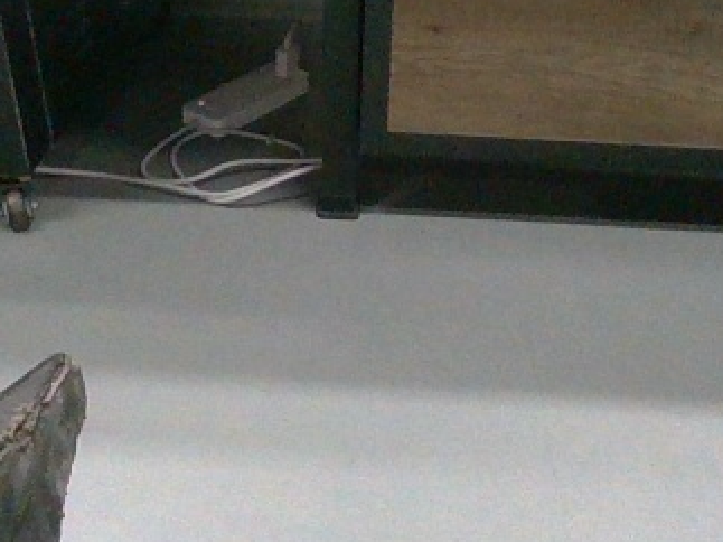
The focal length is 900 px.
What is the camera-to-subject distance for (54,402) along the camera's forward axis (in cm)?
9.2

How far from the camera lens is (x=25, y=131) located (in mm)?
1038

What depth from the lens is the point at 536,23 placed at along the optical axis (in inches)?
36.70

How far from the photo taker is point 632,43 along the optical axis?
94.5 cm

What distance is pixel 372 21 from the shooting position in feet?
3.083

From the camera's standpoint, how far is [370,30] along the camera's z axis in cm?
94.6
